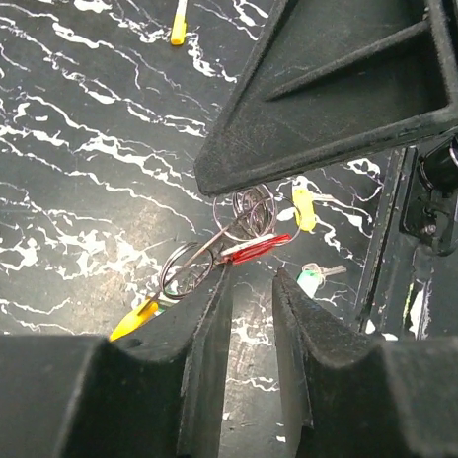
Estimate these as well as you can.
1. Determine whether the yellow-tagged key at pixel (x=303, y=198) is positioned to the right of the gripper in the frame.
Yes.
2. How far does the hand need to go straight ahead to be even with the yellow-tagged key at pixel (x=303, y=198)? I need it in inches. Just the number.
8.8
